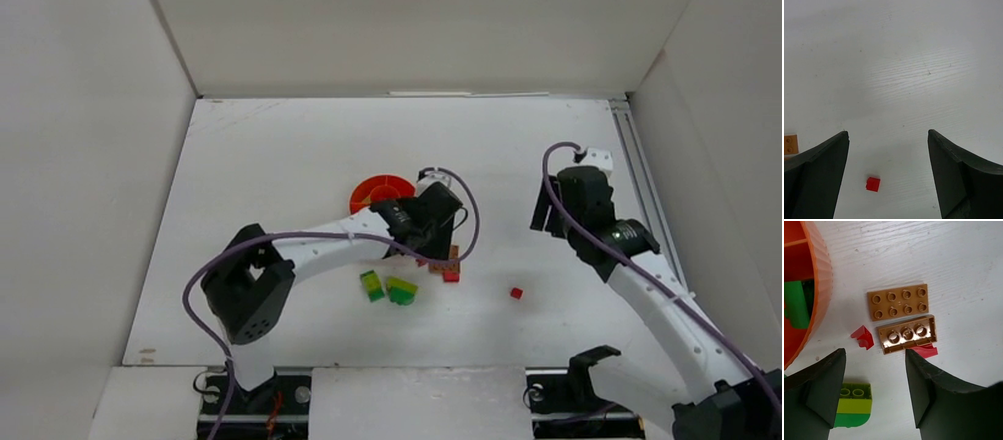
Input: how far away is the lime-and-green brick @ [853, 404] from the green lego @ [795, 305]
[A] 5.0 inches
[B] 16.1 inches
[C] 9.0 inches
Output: A
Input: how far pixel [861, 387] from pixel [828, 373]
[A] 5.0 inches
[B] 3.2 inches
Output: A
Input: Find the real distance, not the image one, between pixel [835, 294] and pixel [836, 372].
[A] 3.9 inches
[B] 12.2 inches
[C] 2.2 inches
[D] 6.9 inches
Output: A
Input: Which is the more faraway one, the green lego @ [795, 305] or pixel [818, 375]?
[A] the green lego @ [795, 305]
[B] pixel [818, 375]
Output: A
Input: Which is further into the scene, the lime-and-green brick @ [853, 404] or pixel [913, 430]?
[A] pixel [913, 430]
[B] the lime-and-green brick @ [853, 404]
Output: A
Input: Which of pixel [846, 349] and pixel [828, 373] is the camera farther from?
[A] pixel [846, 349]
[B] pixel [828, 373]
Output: A
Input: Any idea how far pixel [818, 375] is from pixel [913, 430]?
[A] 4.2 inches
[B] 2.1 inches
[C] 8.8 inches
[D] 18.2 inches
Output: C
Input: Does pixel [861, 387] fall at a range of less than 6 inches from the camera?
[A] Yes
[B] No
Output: B
